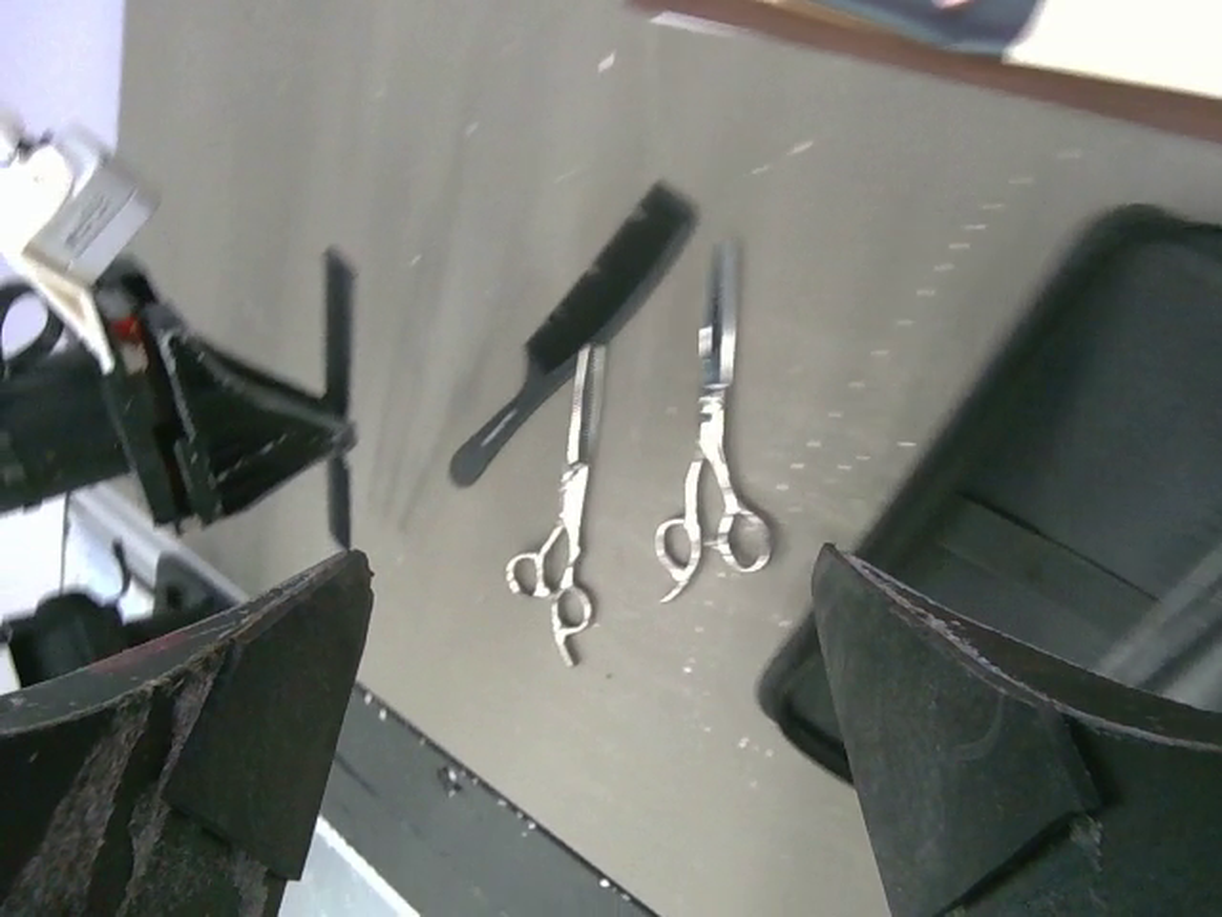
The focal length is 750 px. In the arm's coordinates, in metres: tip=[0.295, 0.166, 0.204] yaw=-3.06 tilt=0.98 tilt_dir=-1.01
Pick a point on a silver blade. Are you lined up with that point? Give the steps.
Silver blade: at (587, 381)
Spot straight below the gripper: (858, 499)
Offset right in the image ≈ -0.136 m
Offset up in the image ≈ 0.052 m
Image right, in the arm's axes = (cos(yaw), sin(yaw)) = (cos(-3.06), sin(-3.06)) = (-0.997, -0.082)
Image up, in the arm's axes = (-sin(yaw), cos(yaw)) = (0.082, -0.997)
Move = offset right × image right + offset up × image up = -0.136 × (-0.997, -0.082) + 0.052 × (0.082, -0.997) = (0.140, -0.041) m
Goal = tip + move = (0.295, 0.166) + (0.140, -0.041) = (0.435, 0.125) m
Distance to move = √(0.140² + (-0.041)²) = 0.146 m
Lined up (within 0.02 m)? 0.146 ≥ 0.02, so no
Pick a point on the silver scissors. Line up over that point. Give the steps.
Silver scissors: at (718, 329)
Spot straight below the gripper: (858, 499)
Offset right in the image ≈ -0.063 m
Offset up in the image ≈ 0.073 m
Image right, in the arm's axes = (cos(yaw), sin(yaw)) = (cos(-3.06), sin(-3.06)) = (-0.997, -0.082)
Image up, in the arm's axes = (-sin(yaw), cos(yaw)) = (0.082, -0.997)
Move = offset right × image right + offset up × image up = -0.063 × (-0.997, -0.082) + 0.073 × (0.082, -0.997) = (0.069, -0.068) m
Goal = tip + move = (0.295, 0.166) + (0.069, -0.068) = (0.364, 0.098) m
Distance to move = √(0.069² + (-0.068)²) = 0.097 m
Lined up before moving (within 0.02 m)? 0.097 ≥ 0.02, so no
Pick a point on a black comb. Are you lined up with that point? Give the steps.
Black comb: at (631, 266)
Spot straight below the gripper: (858, 499)
Offset right in the image ≈ -0.110 m
Offset up in the image ≈ 0.106 m
Image right, in the arm's axes = (cos(yaw), sin(yaw)) = (cos(-3.06), sin(-3.06)) = (-0.997, -0.082)
Image up, in the arm's axes = (-sin(yaw), cos(yaw)) = (0.082, -0.997)
Move = offset right × image right + offset up × image up = -0.110 × (-0.997, -0.082) + 0.106 × (0.082, -0.997) = (0.118, -0.097) m
Goal = tip + move = (0.295, 0.166) + (0.118, -0.097) = (0.413, 0.069) m
Distance to move = √(0.118² + (-0.097)²) = 0.153 m
Lined up (within 0.02 m)? 0.153 ≥ 0.02, so no
